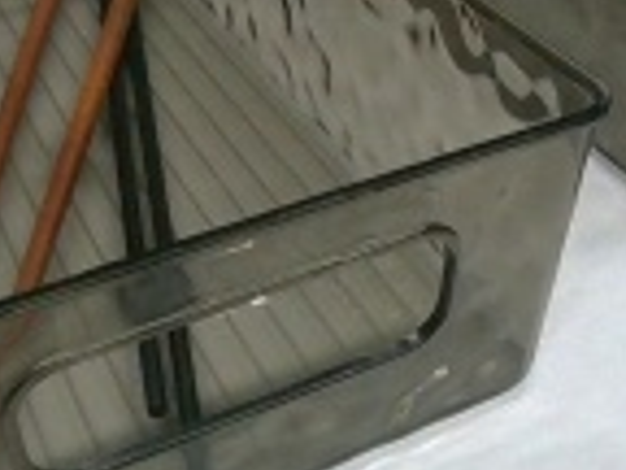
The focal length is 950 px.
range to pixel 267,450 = 18.8cm
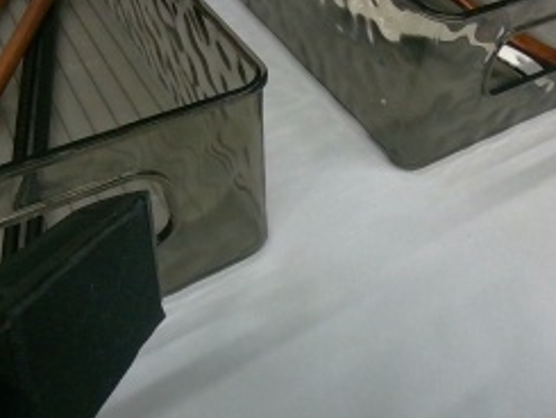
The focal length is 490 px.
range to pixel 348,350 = 16.6cm
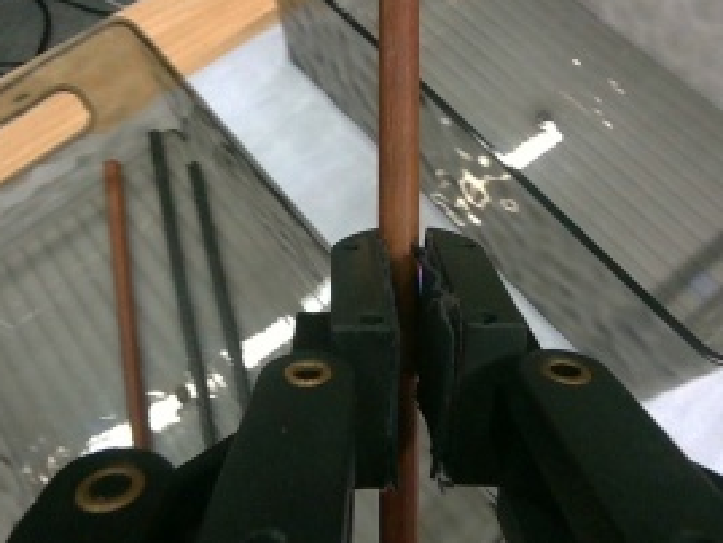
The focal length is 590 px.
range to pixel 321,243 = 20.0cm
